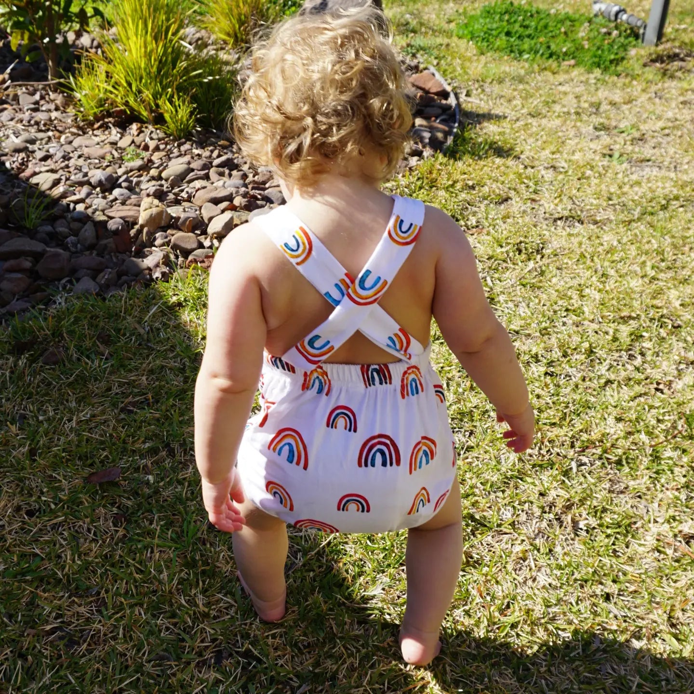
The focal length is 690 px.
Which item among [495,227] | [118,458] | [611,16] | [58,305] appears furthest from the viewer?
[611,16]

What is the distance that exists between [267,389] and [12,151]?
10.9ft

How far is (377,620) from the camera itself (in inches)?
82.7

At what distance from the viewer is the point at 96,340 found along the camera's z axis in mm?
2973

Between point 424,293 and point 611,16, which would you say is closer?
point 424,293

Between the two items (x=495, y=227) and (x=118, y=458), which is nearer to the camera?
(x=118, y=458)

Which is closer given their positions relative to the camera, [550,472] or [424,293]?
[424,293]

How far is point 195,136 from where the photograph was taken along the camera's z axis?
437cm

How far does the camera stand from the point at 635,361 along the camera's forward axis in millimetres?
3051

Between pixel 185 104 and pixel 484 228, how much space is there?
1993 millimetres

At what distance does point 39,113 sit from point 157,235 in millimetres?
1740

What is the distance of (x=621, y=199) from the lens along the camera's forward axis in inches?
168

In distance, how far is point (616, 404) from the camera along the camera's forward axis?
9.29 ft

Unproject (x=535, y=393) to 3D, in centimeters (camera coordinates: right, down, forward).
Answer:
(79, 19, 288)

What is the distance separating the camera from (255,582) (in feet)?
6.40

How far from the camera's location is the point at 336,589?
218 centimetres

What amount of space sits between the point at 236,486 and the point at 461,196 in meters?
2.93

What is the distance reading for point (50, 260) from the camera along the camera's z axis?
329 centimetres

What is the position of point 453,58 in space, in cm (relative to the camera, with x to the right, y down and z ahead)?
(98, -266, 633)

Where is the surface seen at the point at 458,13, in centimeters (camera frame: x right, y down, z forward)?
(121, -363, 749)

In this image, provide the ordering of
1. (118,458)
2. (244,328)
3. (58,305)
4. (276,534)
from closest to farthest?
(244,328)
(276,534)
(118,458)
(58,305)

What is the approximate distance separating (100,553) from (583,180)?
12.1ft

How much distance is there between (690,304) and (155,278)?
262cm
